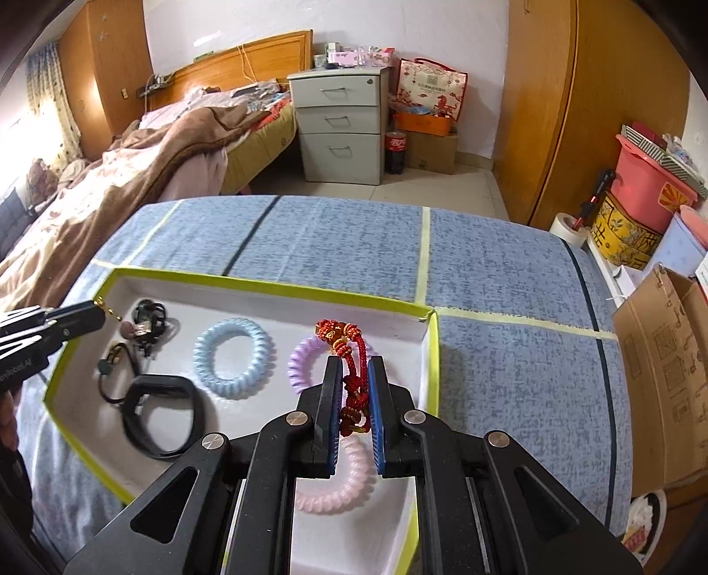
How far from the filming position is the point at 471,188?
1.23 metres

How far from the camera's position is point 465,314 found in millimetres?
173

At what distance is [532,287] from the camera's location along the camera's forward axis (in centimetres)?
18.3

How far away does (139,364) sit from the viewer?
155 millimetres

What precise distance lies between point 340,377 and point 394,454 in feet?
0.15

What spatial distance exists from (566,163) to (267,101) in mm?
1310

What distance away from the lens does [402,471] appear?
66mm

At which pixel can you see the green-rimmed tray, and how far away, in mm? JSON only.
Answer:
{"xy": [275, 289], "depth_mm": 158}

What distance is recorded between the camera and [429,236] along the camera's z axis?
0.22 metres

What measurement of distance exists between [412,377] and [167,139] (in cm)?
89.4

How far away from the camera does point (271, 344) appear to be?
164 mm

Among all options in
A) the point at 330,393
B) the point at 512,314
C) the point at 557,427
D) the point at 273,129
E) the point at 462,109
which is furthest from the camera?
the point at 462,109

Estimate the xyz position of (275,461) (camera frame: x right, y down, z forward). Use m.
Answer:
(-0.020, 0.044, 0.061)

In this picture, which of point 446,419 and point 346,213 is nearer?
point 446,419

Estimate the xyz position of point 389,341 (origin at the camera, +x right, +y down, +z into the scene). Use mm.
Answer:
(22, 27, 162)

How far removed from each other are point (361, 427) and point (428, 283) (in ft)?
0.38

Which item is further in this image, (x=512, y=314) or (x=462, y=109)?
(x=462, y=109)

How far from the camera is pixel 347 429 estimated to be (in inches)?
4.22
